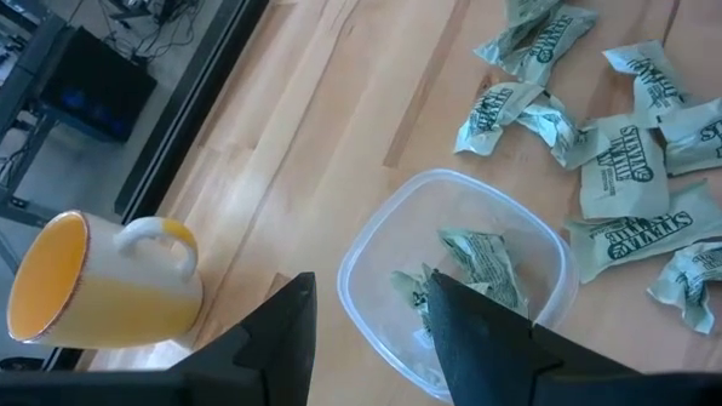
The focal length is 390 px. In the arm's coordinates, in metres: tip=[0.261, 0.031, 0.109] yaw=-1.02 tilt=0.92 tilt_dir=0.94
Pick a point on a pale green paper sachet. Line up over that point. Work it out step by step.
Pale green paper sachet: at (691, 126)
Spot straight below the gripper: (459, 351)
Gap right in the picture ≈ 0.117 m
Gap up in the picture ≈ 0.082 m
Picture right, in the arm's axes = (cos(yaw), sin(yaw)) = (cos(-1.02), sin(-1.02)) = (0.523, -0.852)
Picture up, in the arm's axes = (-sin(yaw), cos(yaw)) = (0.852, 0.523)
Move = gap right × picture right + gap up × picture up = 0.117 × (0.523, -0.852) + 0.082 × (0.852, 0.523) = (0.131, -0.057) m
Goal = tip + move = (0.261, 0.031) + (0.131, -0.057) = (0.392, -0.026) m
Length of the move = √(0.131² + (-0.057)²) = 0.143 m
Lined up to begin with (within 0.02 m)? 0.143 ≥ 0.02, so no
